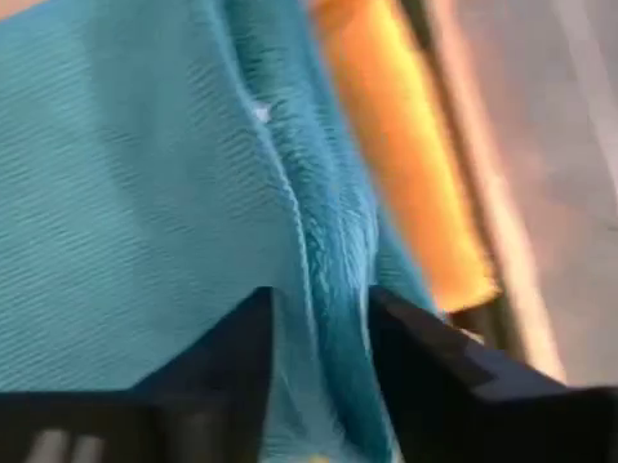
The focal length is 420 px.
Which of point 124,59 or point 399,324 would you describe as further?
point 124,59

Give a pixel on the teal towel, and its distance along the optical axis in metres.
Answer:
(85,192), 0.114 metres

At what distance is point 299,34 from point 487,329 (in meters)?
0.136

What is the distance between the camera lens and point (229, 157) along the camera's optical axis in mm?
108

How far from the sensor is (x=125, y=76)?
4.46 inches

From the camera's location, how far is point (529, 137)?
7.68 inches

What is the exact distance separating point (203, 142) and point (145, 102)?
0.070 ft

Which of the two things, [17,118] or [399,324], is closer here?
[399,324]

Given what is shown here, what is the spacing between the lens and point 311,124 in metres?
0.106

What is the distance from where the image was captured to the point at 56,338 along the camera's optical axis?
113 millimetres

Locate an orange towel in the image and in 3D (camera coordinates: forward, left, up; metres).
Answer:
[400,141], at (0.121, -0.026, 0.026)

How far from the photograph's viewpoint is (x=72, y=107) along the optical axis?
0.113m

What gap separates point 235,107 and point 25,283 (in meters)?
0.075

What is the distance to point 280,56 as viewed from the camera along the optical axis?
0.351 ft

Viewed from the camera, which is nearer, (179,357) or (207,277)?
(179,357)

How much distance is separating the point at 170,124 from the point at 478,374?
0.094 m

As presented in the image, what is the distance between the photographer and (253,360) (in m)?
0.070

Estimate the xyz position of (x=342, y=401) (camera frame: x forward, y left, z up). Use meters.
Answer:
(0.102, -0.008, -0.041)

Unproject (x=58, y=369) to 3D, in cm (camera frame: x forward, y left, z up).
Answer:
(11.5, 7.2, -4.0)
